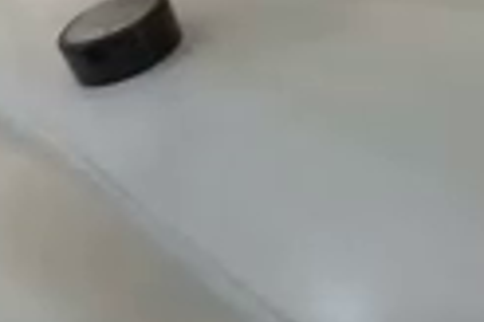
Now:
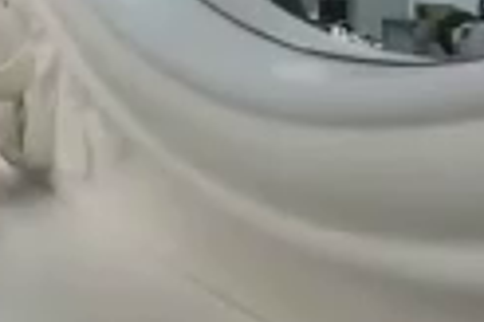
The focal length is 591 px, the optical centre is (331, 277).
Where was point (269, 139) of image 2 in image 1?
out of view
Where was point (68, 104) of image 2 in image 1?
out of view
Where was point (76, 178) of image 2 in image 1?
out of view
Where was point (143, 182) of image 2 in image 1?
out of view
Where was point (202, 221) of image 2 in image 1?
out of view
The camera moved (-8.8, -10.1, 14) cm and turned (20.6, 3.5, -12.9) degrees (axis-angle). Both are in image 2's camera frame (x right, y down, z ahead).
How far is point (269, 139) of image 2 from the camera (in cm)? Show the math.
In image 1: out of view, so can't triangulate
Estimated depth ≈ 15.0 cm
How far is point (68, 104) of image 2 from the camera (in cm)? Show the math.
In image 1: out of view, so can't triangulate
Estimated depth ≈ 27.7 cm
